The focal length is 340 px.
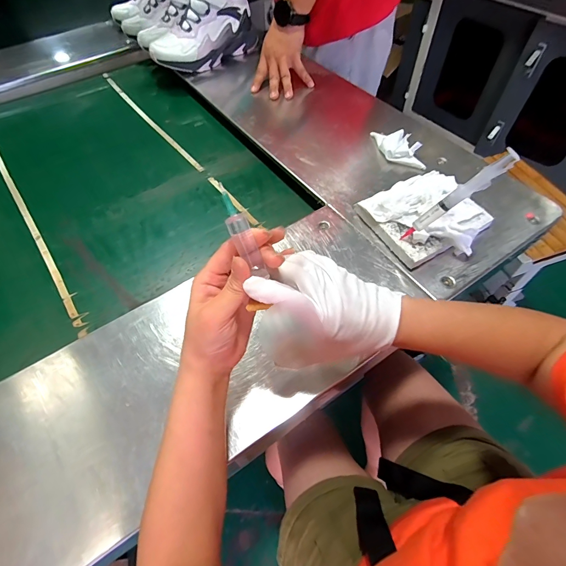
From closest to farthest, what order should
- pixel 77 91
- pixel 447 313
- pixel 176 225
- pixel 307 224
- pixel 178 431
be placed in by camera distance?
pixel 178 431, pixel 447 313, pixel 307 224, pixel 176 225, pixel 77 91

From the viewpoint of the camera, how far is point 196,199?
2.041ft

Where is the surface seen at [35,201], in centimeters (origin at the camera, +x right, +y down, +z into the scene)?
(-45.9, -15.3, 62.3)

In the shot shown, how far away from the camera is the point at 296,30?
708mm

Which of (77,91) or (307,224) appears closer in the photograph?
(307,224)

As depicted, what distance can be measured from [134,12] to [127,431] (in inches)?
40.94

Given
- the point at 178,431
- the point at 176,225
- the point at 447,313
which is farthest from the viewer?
the point at 176,225

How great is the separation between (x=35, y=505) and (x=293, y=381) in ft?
0.951

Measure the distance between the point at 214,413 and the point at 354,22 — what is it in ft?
3.045

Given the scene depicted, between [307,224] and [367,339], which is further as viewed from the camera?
[307,224]

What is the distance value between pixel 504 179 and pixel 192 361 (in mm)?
612

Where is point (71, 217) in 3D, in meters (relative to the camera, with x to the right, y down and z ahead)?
(-0.377, -0.117, 0.599)

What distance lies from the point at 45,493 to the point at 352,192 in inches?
22.10

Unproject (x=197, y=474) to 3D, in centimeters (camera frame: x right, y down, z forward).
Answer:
(-7.2, 16.2, 28.9)

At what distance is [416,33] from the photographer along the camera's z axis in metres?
1.599

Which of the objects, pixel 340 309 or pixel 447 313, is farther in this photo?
pixel 447 313

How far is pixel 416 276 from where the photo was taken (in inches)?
18.88

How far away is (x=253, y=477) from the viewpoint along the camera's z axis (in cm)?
100.6

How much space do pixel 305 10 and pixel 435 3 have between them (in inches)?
46.05

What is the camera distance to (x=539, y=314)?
0.358m

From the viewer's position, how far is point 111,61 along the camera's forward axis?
2.973 feet

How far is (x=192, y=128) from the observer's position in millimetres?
760

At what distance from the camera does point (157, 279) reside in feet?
1.719
